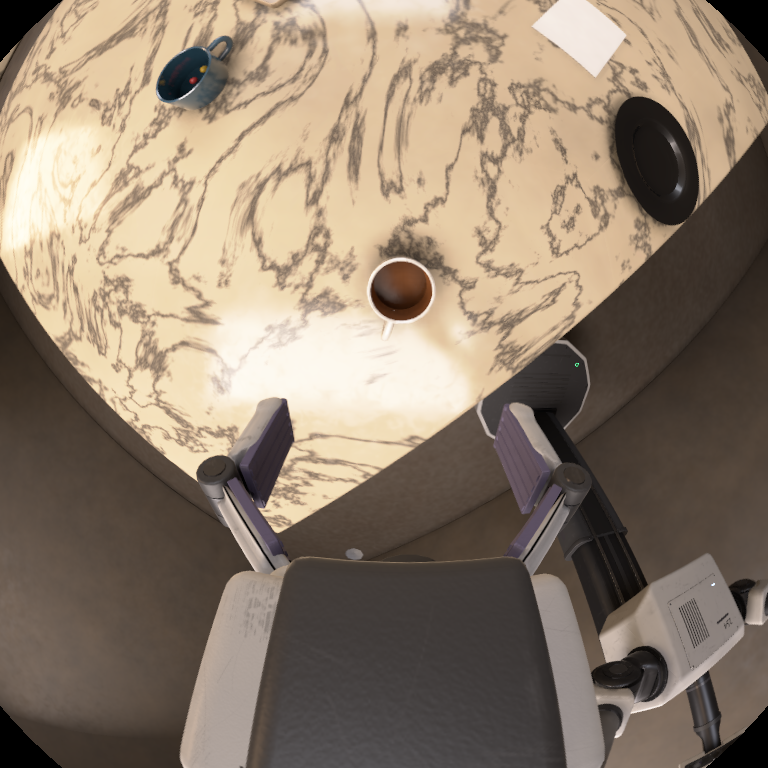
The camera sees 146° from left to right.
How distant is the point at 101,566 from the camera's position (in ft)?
3.715

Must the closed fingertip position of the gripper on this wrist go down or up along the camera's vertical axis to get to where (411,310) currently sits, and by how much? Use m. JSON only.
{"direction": "up", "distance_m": 0.120}

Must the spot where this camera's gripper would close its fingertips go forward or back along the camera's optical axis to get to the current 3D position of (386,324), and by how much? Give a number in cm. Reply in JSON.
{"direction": "forward", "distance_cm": 25.8}

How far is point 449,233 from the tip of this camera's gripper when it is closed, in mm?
339

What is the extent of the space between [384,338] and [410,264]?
110 mm

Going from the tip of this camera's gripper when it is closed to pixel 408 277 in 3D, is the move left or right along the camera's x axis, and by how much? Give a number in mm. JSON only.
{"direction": "right", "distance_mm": 29}

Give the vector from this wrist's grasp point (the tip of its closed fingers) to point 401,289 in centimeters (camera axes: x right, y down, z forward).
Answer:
(1.9, -15.1, 27.6)

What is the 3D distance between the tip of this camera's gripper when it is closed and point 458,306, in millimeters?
336

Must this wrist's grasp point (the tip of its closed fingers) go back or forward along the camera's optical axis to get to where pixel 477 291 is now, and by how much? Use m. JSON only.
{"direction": "forward", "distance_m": 0.278}

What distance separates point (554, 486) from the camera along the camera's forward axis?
8.4 cm

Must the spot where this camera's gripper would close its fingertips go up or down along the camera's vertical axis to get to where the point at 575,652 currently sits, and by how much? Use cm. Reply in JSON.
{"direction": "down", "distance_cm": 3.0}

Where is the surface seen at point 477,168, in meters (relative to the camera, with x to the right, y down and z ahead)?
(0.127, -0.293, 0.324)

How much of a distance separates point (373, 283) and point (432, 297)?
3.47 inches

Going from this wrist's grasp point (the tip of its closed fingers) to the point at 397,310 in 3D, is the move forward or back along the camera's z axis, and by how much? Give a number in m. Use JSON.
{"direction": "forward", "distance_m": 0.286}

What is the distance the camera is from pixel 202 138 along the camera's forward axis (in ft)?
0.952

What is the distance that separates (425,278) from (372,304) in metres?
0.091

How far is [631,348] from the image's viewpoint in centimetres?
131.7

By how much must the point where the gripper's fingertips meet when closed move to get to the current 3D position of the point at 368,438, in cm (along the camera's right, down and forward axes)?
(-3.4, 8.3, 41.7)

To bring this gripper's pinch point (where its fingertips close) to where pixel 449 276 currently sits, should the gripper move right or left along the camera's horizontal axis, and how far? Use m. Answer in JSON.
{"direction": "right", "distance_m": 0.088}

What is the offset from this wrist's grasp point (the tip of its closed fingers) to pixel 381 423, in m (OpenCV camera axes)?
(-0.010, 0.053, 0.399)
